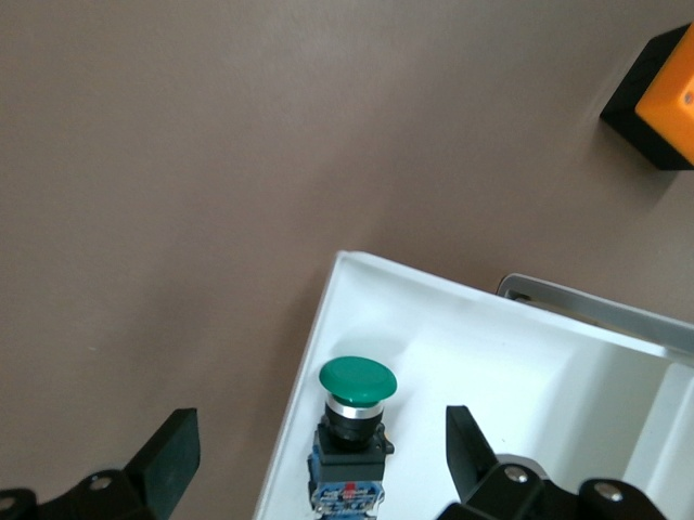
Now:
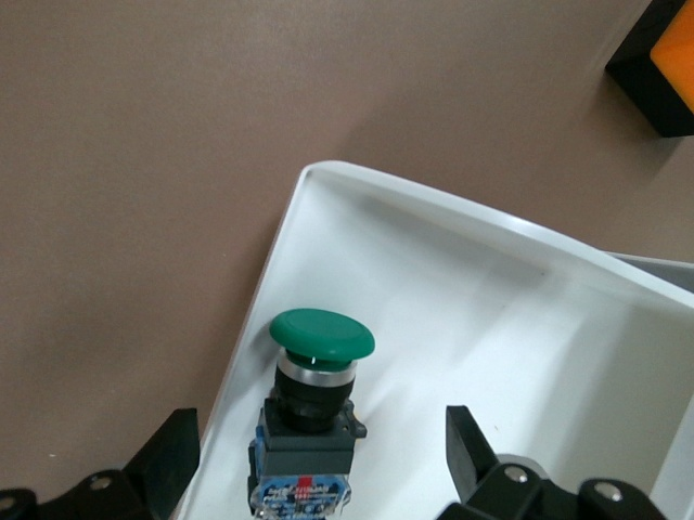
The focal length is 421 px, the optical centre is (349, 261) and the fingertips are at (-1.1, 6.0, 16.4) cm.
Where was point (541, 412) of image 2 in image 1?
[541, 427]
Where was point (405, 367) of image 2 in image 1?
[425, 394]
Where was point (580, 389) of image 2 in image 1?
[572, 409]
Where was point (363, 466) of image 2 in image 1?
[395, 472]
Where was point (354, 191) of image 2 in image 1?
[378, 270]
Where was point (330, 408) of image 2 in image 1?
[366, 433]
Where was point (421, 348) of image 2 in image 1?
[436, 381]
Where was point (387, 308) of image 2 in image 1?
[407, 353]
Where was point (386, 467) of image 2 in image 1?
[413, 472]
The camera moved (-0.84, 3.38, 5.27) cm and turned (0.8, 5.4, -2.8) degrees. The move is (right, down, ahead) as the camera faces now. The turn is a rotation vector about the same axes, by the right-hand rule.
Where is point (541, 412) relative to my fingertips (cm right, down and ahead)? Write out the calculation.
Match in image 1: (541, 427)
Lens distortion: small
With the camera's turn undone = (541, 427) rotated by (-0.8, -5.4, 2.8) degrees = (488, 436)
Disparity in x = 488 - 541 = -53 px
Pixels from centre = 488 - 349 = 139 px
Depth = (focal length · move right - pixels from centre · move ahead) / disparity = (421 · (-0.84) - 139 · 5.27) / (-53) = (-353.64 - 732.53) / (-53) = -1086.17 / (-53) = 20.5 cm
Right of the camera = (x - centre x) · depth / focal length = (541 - 349) · 20.5 / 421 = 9.3 cm
Down from the camera = (y - centre y) · depth / focal length = (412 - 261) · 20.5 / 421 = 7.4 cm
From the fingertips = (right, down, depth) - fingertips = (9.3, 7.4, 20.5) - (-1.1, 6.0, 16.4) = (10.4, 1.4, 4.1) cm
If I closed now, would that point be between the fingertips? no
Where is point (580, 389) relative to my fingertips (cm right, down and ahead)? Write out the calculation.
Match in image 1: (572, 409)
Lens distortion: small
With the camera's turn undone = (572, 409) rotated by (-0.8, -5.4, 2.8) degrees = (517, 419)
Disparity in x = 517 - 580 = -63 px
Pixels from centre = 517 - 349 = 168 px
Depth = (focal length · move right - pixels from centre · move ahead) / disparity = (421 · (-0.84) - 168 · 5.27) / (-63) = (-353.64 - 885.36) / (-63) = -1239 / (-63) = 19.7 cm
Right of the camera = (x - centre x) · depth / focal length = (580 - 349) · 19.7 / 421 = 10.8 cm
Down from the camera = (y - centre y) · depth / focal length = (389 - 261) · 19.7 / 421 = 6.0 cm
From the fingertips = (right, down, depth) - fingertips = (10.8, 6.0, 19.7) - (-1.1, 6.0, 16.4) = (11.9, 0.0, 3.3) cm
If I closed now, would that point be between the fingertips? no
